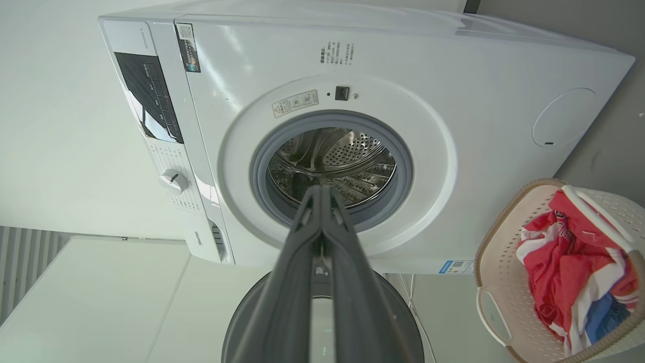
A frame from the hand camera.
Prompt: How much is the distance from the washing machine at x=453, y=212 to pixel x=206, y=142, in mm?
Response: 540 millimeters

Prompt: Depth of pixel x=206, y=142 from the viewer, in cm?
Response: Depth: 46.0 centimeters.

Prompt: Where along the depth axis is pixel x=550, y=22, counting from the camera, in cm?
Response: Approximately 55.4 centimeters.

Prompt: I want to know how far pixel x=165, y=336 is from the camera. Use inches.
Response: The depth is 44.5 inches.

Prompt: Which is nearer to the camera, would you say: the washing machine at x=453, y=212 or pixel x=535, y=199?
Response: Looks like pixel x=535, y=199.

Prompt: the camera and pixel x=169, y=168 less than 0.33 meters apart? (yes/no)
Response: No.

